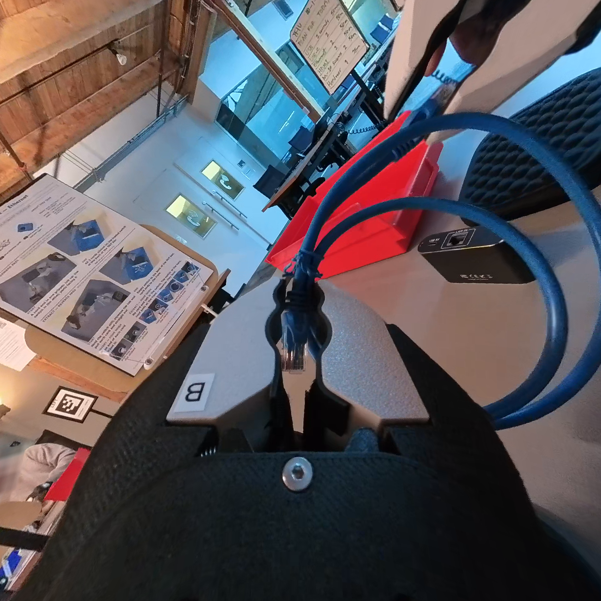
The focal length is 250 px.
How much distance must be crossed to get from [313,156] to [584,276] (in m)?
2.863

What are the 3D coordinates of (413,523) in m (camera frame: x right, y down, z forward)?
(0.019, 0.038, 0.043)

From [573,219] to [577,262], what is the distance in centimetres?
4.6

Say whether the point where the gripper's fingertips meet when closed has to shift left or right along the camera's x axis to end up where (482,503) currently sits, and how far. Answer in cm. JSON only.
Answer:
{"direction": "right", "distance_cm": 3.5}

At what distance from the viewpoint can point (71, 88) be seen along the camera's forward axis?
3.267 metres

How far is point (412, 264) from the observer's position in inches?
12.47

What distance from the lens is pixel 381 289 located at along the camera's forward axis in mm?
336

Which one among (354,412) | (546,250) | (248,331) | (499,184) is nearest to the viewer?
(354,412)

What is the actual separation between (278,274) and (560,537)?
28.45 inches

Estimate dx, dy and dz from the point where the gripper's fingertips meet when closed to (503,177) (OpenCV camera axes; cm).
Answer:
(20.6, -11.4, 11.1)

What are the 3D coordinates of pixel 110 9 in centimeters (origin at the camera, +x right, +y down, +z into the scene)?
(-205.1, -314.1, 272.0)

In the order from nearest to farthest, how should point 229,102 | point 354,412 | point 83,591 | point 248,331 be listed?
point 83,591
point 354,412
point 248,331
point 229,102

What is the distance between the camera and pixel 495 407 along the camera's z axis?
10.6 centimetres

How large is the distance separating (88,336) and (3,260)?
0.225 metres

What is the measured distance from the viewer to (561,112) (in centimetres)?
24.6

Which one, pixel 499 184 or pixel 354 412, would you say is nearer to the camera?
pixel 354 412

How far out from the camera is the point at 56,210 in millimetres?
559

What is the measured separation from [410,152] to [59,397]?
3.076m

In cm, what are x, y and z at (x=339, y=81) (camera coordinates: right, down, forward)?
(19.5, -110.4, 126.9)

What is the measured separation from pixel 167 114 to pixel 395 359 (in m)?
6.063

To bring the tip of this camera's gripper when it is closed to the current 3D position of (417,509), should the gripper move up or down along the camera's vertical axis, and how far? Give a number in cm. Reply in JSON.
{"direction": "down", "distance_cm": 4.7}

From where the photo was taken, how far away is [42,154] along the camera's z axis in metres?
3.249

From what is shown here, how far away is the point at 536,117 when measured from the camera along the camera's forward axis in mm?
271

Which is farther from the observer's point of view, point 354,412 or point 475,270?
point 475,270

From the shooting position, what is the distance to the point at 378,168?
117 millimetres

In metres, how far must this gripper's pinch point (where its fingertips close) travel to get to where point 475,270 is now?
0.165

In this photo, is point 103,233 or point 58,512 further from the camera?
point 58,512
